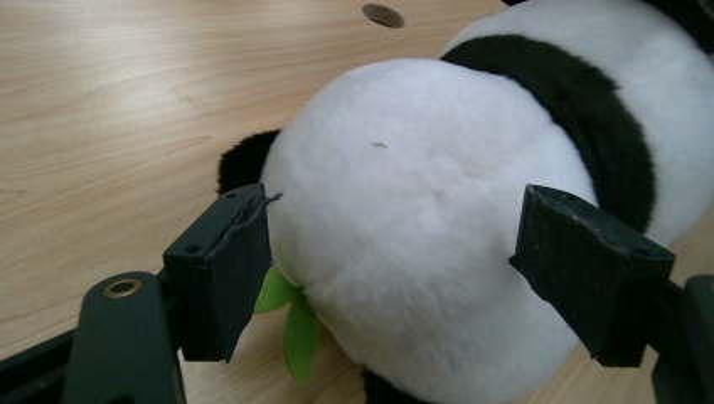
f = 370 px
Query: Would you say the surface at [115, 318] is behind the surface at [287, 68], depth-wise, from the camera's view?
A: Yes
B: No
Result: B
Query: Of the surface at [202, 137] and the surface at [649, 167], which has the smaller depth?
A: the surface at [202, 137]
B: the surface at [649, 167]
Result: B
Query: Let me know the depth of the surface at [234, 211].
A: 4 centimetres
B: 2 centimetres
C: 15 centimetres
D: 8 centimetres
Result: D
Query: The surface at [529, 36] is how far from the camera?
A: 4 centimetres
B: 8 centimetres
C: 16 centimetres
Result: C
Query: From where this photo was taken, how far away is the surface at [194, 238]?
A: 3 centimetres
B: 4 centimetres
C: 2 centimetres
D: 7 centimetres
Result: D
